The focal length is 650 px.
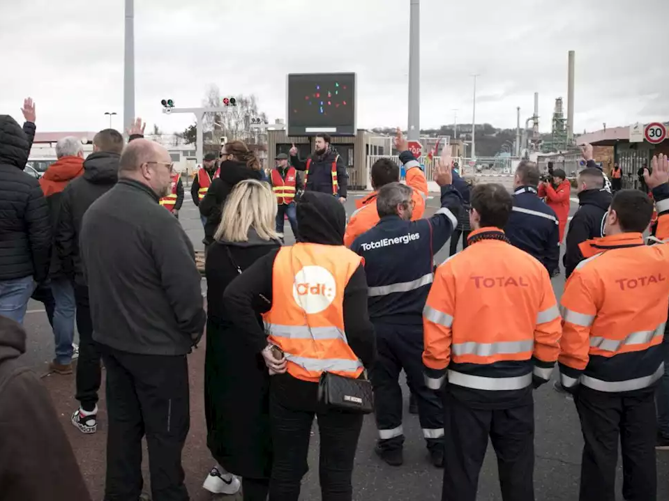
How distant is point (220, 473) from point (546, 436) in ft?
8.07

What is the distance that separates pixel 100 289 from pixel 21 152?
176 cm

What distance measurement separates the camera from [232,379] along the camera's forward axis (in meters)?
3.57

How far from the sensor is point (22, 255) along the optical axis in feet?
15.4

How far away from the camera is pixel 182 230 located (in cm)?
350

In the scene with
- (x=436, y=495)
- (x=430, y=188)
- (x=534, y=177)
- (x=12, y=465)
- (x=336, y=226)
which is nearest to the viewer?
(x=12, y=465)

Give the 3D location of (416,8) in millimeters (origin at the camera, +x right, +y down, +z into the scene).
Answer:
(1924, -5675, 15226)

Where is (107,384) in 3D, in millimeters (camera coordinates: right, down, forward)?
(-1252, 737, 3509)

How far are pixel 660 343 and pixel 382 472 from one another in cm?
190

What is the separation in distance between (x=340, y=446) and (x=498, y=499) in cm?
139

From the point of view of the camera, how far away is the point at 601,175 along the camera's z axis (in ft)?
20.0

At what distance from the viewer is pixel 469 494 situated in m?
3.37

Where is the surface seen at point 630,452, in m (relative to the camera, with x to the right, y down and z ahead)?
(1.61, 1.10, 3.57)

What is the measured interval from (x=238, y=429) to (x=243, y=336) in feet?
1.87

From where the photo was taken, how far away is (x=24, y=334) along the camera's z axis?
4.49 ft

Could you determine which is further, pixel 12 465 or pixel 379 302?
pixel 379 302

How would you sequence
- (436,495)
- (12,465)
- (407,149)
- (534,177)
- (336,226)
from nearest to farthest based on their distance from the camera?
1. (12,465)
2. (336,226)
3. (436,495)
4. (407,149)
5. (534,177)

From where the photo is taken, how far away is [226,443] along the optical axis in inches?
141

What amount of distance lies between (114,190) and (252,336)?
1.10m

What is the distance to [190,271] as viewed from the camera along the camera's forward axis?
132 inches

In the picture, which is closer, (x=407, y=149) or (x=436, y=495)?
(x=436, y=495)

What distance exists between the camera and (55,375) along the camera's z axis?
5851mm

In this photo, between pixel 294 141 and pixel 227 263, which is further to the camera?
pixel 294 141
